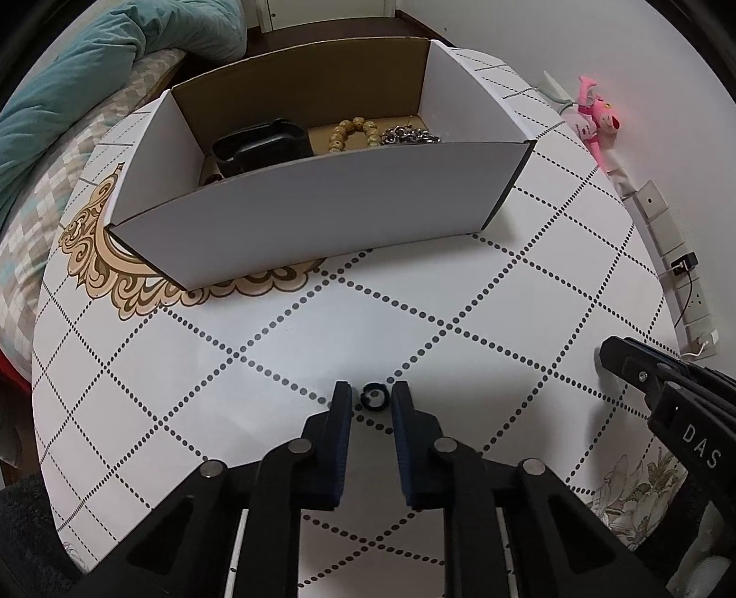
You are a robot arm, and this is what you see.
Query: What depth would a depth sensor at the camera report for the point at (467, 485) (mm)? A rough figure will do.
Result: 59
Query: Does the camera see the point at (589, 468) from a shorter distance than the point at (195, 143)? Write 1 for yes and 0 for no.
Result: 1
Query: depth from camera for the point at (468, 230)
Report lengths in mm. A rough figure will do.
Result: 154
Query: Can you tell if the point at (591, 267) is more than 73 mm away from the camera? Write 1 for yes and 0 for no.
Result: 1
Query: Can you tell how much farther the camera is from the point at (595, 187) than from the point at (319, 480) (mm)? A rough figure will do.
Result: 112
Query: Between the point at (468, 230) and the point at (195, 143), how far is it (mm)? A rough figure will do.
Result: 192
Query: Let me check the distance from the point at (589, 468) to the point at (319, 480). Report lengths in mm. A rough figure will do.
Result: 155
